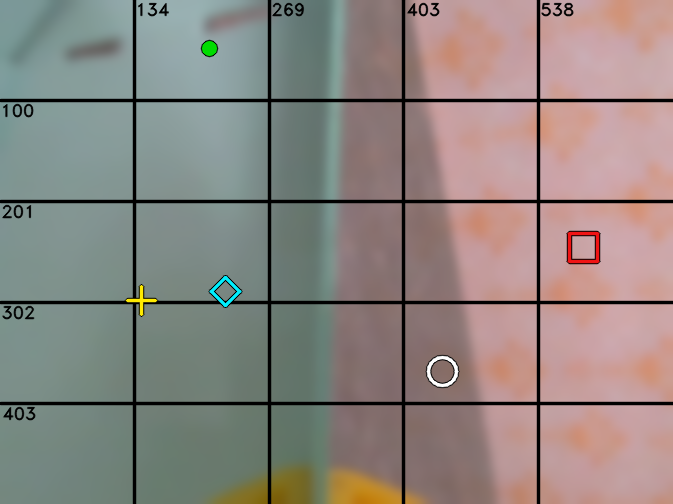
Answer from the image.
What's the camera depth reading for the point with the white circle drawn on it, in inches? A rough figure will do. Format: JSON {"result_in": 19}
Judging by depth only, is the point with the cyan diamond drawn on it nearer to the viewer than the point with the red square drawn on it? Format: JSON {"result": true}
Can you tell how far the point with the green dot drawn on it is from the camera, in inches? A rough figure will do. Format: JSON {"result_in": 6}
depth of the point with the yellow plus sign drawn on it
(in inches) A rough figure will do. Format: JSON {"result_in": 6}
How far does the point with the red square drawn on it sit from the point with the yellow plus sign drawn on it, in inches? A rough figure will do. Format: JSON {"result_in": 16}
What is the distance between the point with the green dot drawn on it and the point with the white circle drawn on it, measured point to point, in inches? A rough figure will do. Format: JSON {"result_in": 15}
